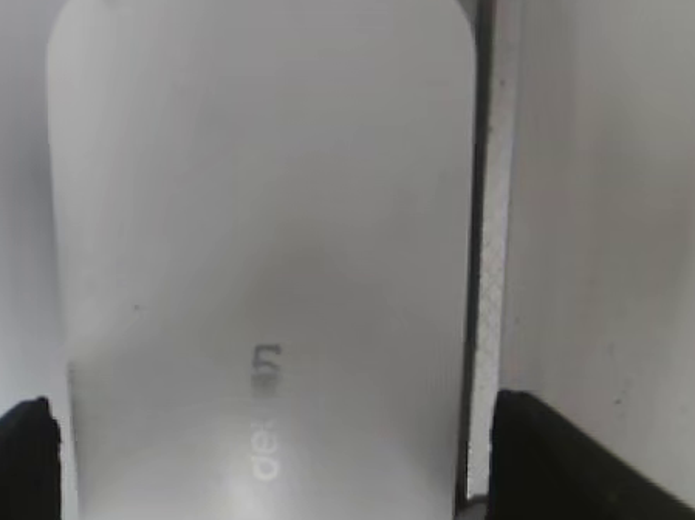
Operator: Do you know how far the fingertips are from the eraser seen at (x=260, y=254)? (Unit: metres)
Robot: 0.032
